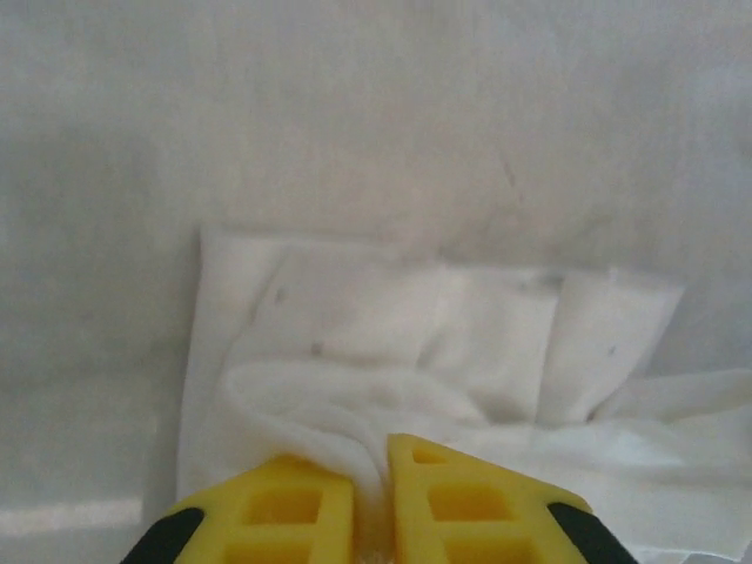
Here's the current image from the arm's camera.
> Is my end effector aligned on the shirt at (381, 338) inside 20 millimetres? Answer in JSON.
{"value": true}
> remaining TCP advance to the shirt at (381, 338)? Give it in mm. Answer in JSON.
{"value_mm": 57}
